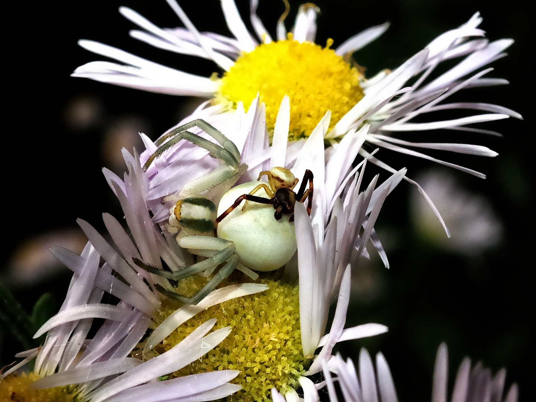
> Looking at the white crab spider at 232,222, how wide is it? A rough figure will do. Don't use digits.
thirteen millimetres
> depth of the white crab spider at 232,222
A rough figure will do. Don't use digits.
fifty-seven millimetres
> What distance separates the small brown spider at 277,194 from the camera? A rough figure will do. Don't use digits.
fifty-seven millimetres
